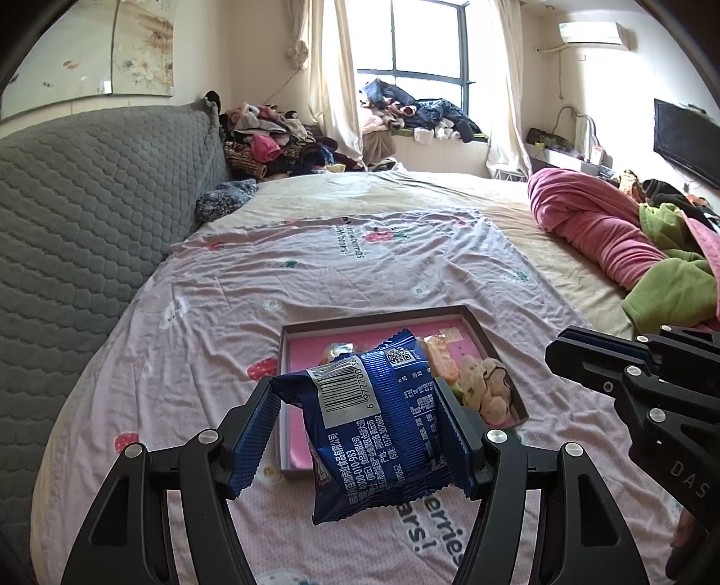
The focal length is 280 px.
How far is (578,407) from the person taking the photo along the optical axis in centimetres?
29.7

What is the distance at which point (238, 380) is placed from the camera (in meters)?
0.38

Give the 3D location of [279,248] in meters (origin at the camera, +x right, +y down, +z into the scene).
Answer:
(-0.191, -0.150, 0.672)

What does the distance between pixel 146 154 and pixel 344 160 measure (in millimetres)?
1538

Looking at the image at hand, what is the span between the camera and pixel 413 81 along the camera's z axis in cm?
240.0

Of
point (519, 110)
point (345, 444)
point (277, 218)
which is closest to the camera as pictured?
point (345, 444)

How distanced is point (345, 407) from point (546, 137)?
11.294ft

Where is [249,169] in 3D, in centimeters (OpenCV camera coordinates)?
(-61.7, -81.6, 140.5)

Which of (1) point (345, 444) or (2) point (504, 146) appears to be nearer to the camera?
(1) point (345, 444)

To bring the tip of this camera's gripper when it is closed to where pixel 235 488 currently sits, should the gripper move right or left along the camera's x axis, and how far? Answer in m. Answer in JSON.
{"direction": "left", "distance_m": 0.034}

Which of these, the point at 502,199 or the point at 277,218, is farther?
the point at 502,199

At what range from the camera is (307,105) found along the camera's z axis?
191.7 cm

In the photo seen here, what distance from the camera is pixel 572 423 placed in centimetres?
27.9

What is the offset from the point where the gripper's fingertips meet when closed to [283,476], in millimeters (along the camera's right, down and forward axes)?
(-83, 161, 144)

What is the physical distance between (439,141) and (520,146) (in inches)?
33.17

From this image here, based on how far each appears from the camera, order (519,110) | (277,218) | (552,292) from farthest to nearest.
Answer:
(519,110)
(277,218)
(552,292)

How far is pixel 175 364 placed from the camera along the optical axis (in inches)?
15.49

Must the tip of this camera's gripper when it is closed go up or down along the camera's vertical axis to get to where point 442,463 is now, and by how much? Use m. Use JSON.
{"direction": "down", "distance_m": 0.026}

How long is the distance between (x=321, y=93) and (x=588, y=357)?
2575mm

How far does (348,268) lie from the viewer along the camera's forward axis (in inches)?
23.01

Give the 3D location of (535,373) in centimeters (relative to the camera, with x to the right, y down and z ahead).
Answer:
(28.2, 10.1, 36.1)

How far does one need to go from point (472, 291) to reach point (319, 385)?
482 mm

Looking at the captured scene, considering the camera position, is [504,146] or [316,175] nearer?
[316,175]

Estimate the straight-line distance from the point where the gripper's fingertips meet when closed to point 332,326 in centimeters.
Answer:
31.1

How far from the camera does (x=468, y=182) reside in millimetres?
1277

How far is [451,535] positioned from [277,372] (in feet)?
0.97

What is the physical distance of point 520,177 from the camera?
2127 mm
